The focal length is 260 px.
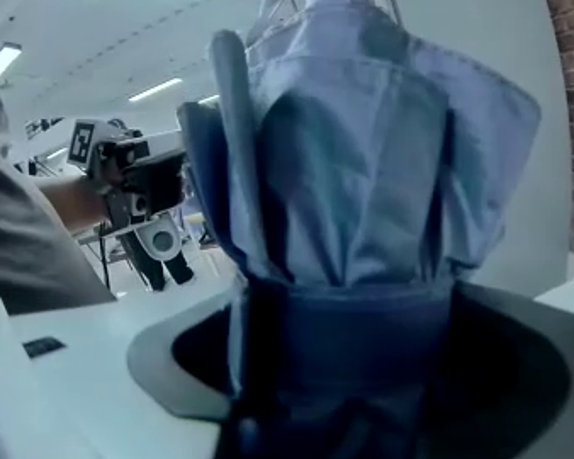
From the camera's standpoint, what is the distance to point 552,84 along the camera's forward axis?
0.39 m

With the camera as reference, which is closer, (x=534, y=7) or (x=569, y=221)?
(x=534, y=7)

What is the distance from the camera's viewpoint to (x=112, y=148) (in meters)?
0.28

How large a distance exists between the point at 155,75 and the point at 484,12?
4.20m

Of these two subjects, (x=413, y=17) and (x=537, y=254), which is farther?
(x=537, y=254)

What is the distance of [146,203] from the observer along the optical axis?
323mm

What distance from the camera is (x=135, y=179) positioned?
0.30 m

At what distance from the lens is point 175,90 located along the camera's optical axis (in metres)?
3.77

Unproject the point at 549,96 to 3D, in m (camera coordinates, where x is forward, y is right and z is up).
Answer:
(0.406, 0.716, 0.320)

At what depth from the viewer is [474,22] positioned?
1.221 ft

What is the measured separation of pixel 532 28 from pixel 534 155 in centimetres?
36.9

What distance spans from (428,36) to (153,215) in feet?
2.14

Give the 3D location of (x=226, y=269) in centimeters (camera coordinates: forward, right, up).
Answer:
(240.0, -53.6, -36.2)

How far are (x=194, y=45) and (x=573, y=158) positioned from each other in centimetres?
391.5

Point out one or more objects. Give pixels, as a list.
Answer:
- upright umbrella [355, 143]

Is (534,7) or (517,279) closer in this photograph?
(534,7)

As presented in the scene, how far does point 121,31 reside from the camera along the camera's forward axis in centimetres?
245.9

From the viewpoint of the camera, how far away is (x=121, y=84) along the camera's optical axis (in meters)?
3.45
